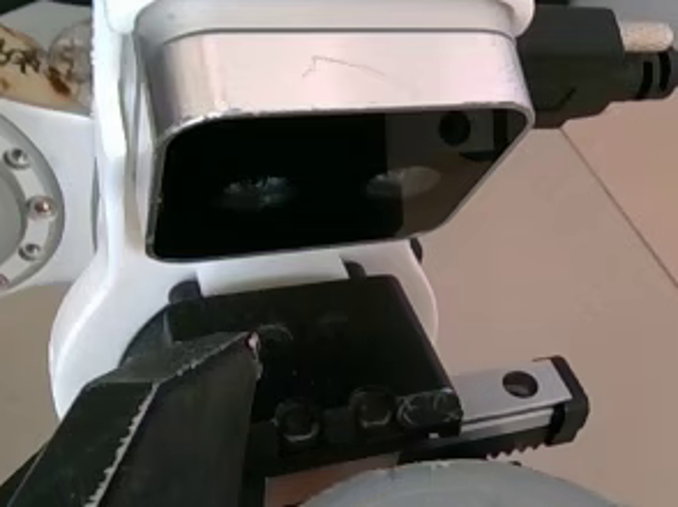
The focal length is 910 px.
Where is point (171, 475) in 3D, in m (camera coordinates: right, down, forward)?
(-0.013, 0.017, 0.073)

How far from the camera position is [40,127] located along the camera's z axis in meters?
0.193

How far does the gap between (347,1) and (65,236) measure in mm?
134

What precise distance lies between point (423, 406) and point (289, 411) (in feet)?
0.062

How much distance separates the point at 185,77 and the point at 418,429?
6.1cm

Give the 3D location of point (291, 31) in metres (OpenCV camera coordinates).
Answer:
(-0.004, -0.022, 0.093)

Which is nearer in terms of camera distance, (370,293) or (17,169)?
(370,293)

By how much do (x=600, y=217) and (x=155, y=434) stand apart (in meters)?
0.468

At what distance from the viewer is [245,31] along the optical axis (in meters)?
0.092

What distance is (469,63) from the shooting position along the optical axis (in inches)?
3.87

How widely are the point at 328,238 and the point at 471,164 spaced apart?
2.4 cm

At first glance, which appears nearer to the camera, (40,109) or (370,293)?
(370,293)

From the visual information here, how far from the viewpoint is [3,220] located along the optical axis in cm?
20.2

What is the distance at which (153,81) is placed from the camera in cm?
9.4

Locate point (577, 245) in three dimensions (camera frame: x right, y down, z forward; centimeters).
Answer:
(13.1, -0.5, 48.6)

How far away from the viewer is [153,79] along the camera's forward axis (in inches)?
3.69

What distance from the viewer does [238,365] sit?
94mm

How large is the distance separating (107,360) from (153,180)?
2.21 inches

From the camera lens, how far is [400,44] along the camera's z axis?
0.096 meters

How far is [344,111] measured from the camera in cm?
9.4
